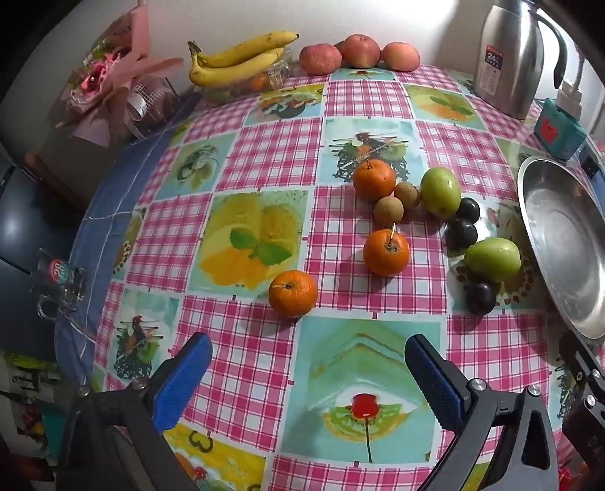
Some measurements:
Check whether the point at (273, 111) lies at a greater depth than the point at (258, 176).

Yep.

Between the point at (489, 270) and the point at (141, 109), which is nearer the lens?

The point at (489, 270).

Check if the point at (199, 166) is closer to camera than the point at (498, 218).

Nope.

